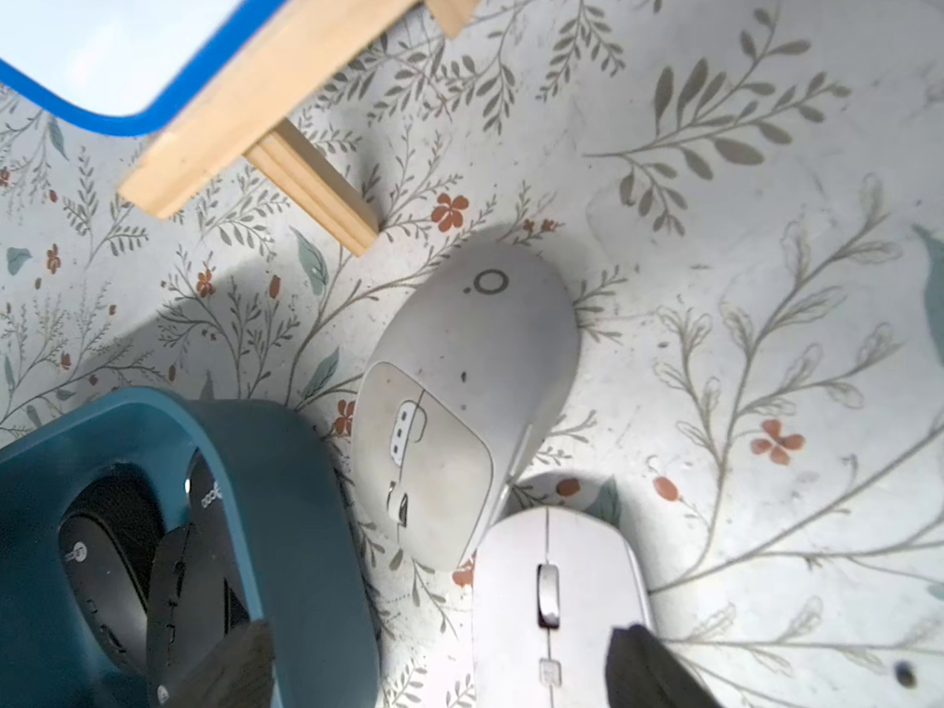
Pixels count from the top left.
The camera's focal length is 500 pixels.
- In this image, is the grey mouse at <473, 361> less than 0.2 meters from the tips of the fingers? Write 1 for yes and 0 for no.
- 1
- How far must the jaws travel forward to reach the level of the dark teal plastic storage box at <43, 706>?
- 10.5 centimeters
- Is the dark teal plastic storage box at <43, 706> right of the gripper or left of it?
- left
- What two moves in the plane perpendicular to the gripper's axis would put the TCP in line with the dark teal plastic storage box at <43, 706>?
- left 22.4 centimeters; down 19.5 centimeters
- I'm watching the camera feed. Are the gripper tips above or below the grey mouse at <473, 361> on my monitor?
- below
